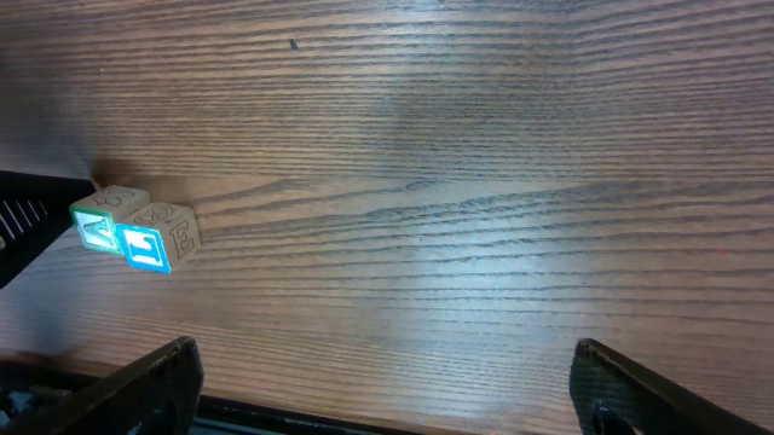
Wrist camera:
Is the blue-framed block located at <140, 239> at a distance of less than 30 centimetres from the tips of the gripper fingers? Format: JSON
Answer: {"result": true}
